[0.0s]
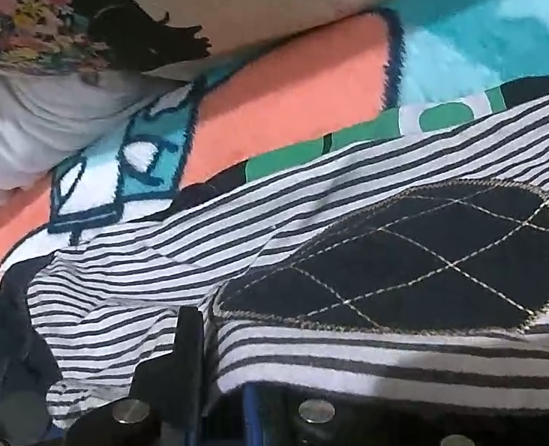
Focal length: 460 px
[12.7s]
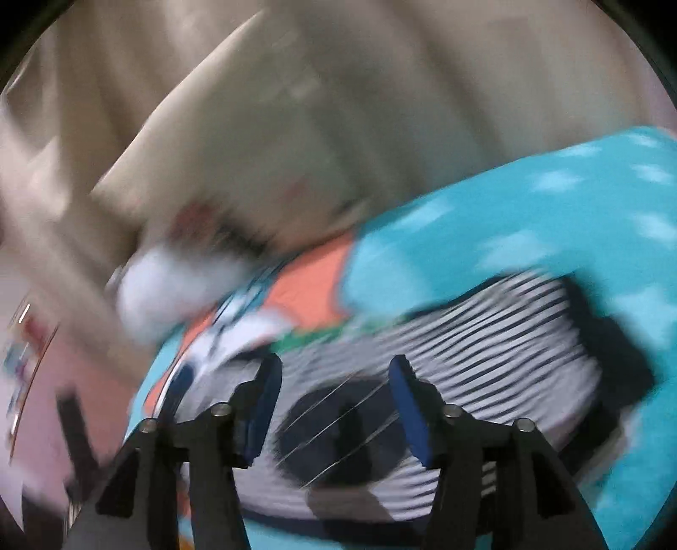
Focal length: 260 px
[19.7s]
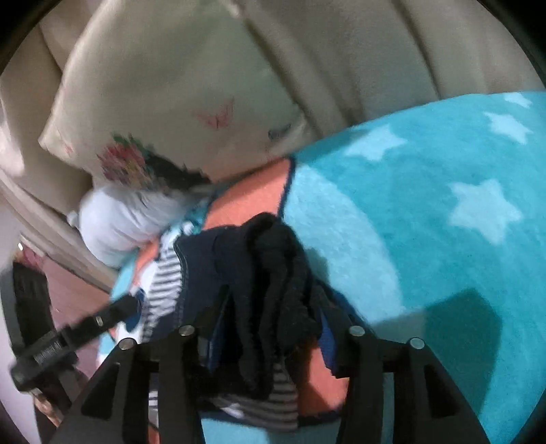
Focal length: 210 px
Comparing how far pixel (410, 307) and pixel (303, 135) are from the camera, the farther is pixel (303, 135).
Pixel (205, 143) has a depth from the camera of 19.5 cm.
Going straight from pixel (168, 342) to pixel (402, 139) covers 21.7 cm.
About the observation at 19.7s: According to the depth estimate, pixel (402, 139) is 14.7 cm from the camera.
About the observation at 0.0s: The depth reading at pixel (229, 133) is 26.3 cm.
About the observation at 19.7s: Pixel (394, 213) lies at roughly 12.4 cm from the camera.
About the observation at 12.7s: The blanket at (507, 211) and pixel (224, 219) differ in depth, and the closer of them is the blanket at (507, 211).
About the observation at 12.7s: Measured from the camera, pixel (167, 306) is 43.0 cm away.
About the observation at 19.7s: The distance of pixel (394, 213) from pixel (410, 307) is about 6.4 cm.
